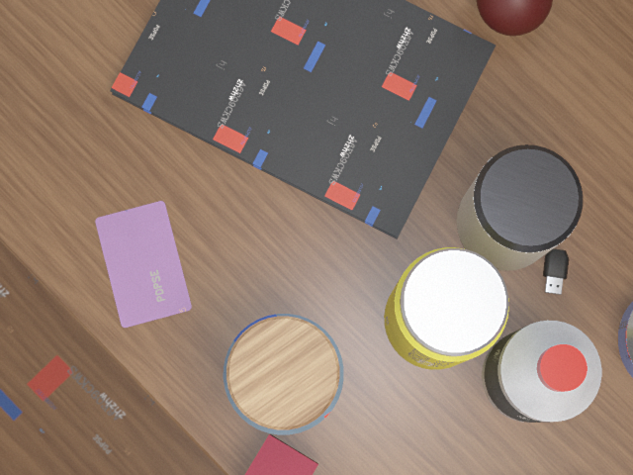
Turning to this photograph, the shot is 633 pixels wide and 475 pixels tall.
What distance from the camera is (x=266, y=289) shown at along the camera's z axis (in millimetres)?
968

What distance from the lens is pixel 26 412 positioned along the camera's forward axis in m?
1.802

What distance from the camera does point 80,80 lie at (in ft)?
3.249

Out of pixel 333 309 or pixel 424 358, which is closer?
pixel 424 358

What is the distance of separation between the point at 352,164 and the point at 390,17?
0.390 ft

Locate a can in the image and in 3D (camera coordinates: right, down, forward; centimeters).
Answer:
(519, 207), at (13.6, -2.0, 86.7)

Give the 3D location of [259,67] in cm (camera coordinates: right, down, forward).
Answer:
(-4.3, -12.9, 98.2)

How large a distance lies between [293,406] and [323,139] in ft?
0.731

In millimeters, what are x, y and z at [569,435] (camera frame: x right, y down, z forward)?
(187, 146, 953)

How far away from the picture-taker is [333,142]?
0.974 m

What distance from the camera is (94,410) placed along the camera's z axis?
70.99 inches

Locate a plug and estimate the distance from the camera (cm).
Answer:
[555,270], 96.2 cm

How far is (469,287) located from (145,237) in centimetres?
27.1

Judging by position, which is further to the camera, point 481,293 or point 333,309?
point 333,309

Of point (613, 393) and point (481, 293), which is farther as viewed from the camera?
point (613, 393)

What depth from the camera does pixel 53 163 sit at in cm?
98.1

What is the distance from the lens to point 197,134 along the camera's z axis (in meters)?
0.974

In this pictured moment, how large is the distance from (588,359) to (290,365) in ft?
0.647

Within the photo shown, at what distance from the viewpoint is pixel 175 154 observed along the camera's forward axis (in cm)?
98.2
